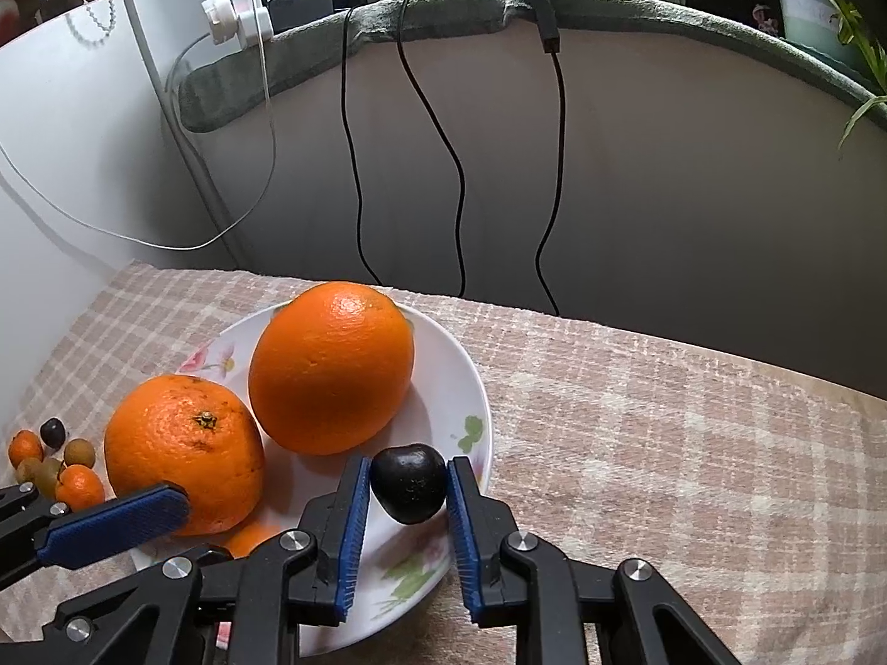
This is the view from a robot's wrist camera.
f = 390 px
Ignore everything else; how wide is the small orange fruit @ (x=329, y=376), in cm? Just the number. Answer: 7.3
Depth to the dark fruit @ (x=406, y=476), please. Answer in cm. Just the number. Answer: 11.2
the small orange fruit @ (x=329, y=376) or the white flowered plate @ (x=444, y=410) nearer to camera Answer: small orange fruit
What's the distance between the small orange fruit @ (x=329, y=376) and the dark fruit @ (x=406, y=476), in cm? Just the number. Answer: 4.6
